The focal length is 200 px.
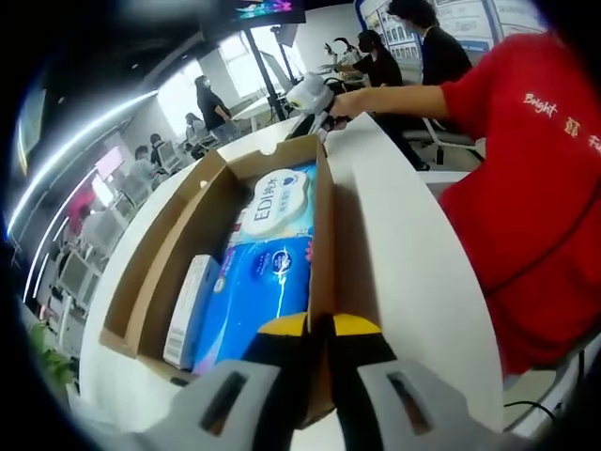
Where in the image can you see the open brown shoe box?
(164, 253)

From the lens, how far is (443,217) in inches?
8.06

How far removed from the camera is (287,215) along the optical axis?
19.5 cm

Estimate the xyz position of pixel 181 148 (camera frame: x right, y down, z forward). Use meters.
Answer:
(-2.476, -1.502, 2.956)

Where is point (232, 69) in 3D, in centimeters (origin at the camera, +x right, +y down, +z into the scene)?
(-155.7, -310.0, 270.8)

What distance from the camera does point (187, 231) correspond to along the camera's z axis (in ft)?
0.634

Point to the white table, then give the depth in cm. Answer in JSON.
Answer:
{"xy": [404, 272], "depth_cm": 18.0}

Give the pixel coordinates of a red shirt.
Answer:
[535,187]

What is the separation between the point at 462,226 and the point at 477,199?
0.045 m

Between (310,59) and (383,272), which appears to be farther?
(310,59)

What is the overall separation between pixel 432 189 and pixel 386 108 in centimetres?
20.2

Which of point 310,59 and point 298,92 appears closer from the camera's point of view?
point 298,92

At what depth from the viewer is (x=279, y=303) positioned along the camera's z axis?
0.439 feet

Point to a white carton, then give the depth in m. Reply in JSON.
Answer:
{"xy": [192, 311], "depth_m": 0.144}

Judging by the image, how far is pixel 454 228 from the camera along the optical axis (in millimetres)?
219

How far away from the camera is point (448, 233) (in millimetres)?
189

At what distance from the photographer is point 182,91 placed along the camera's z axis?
107.38 inches

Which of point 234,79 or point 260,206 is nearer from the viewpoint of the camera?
point 260,206

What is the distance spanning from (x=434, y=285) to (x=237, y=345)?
179 mm

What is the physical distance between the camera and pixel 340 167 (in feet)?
1.133

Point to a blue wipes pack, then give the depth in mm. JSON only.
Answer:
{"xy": [268, 257], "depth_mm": 165}

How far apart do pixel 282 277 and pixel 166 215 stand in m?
0.305
